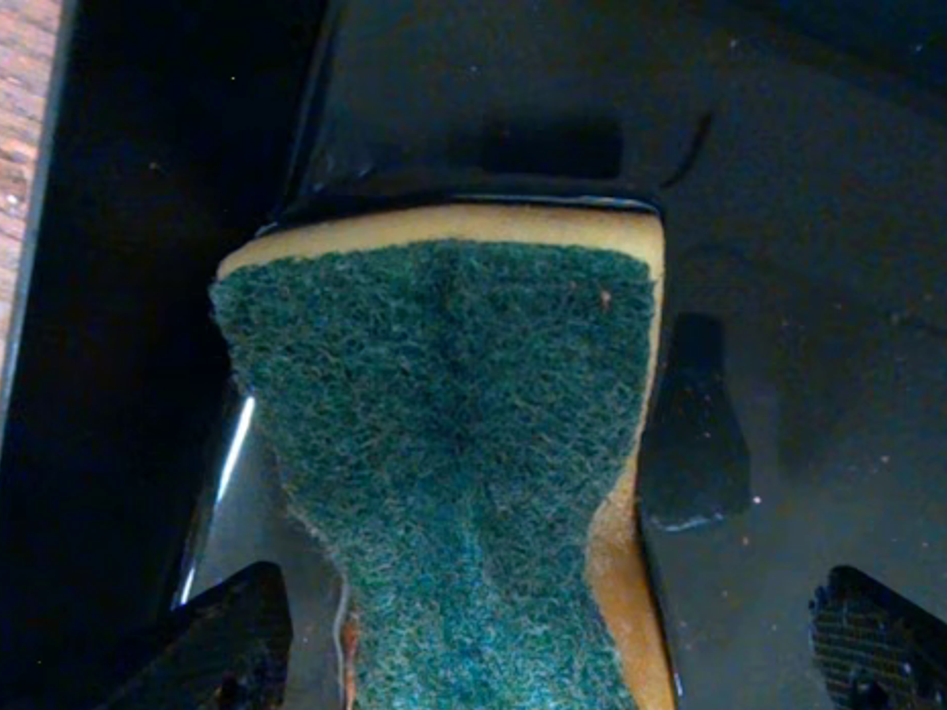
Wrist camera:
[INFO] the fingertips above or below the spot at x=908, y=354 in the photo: below
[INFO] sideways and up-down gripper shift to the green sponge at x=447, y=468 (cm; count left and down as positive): 1, -2
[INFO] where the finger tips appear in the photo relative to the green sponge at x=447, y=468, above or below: below
